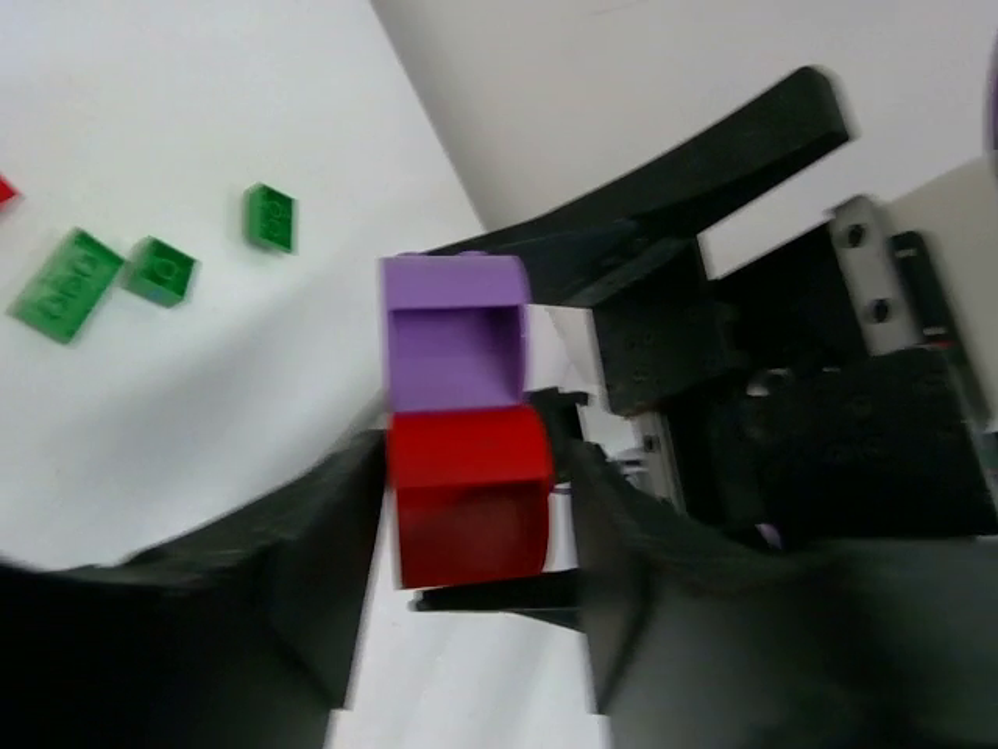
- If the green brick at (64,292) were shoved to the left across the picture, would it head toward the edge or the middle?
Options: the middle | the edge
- the edge
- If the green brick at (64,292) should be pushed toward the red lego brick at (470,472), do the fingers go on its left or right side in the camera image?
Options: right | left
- left
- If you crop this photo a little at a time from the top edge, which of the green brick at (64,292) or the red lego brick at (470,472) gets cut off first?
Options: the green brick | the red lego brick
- the green brick
